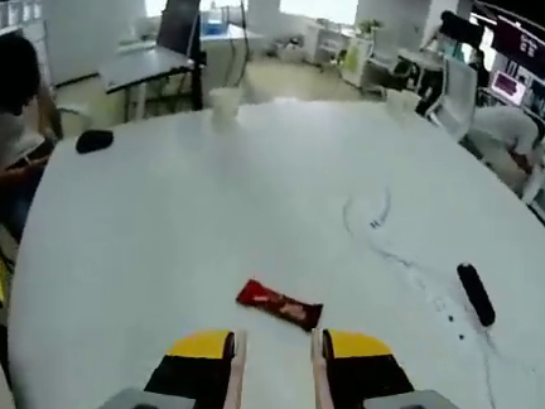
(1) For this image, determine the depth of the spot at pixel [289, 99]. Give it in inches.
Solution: 112.1 inches.
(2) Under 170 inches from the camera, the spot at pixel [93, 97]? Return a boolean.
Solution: true
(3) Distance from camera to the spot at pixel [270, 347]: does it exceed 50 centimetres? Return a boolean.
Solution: false
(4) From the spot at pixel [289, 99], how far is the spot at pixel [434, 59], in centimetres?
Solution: It comes to 242.7 centimetres.
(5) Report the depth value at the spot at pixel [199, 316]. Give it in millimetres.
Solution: Somewhere near 282 millimetres.
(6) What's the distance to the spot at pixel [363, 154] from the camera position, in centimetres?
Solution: That's 58.6 centimetres.
